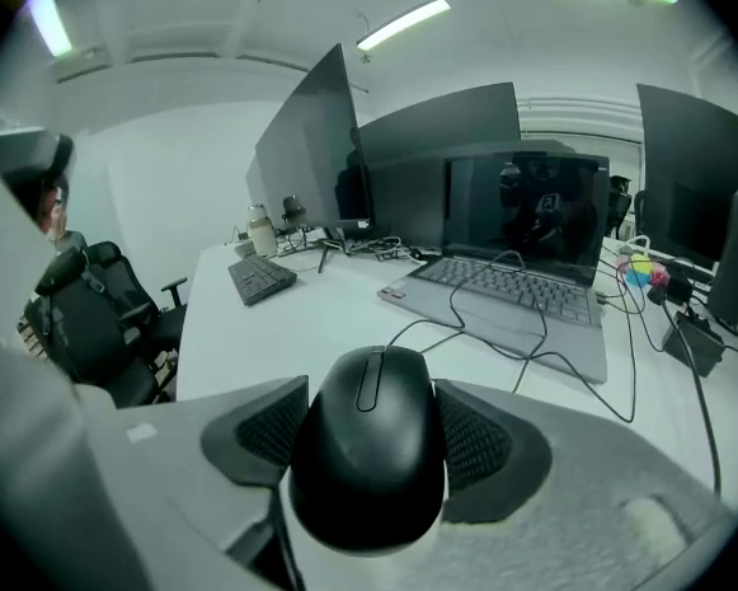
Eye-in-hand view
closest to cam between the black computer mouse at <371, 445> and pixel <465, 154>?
the black computer mouse at <371, 445>

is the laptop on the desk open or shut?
it's open

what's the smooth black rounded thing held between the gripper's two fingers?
it's a black computer mouse.

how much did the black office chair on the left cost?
can't tell from a photo

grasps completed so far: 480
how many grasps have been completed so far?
480 grasps

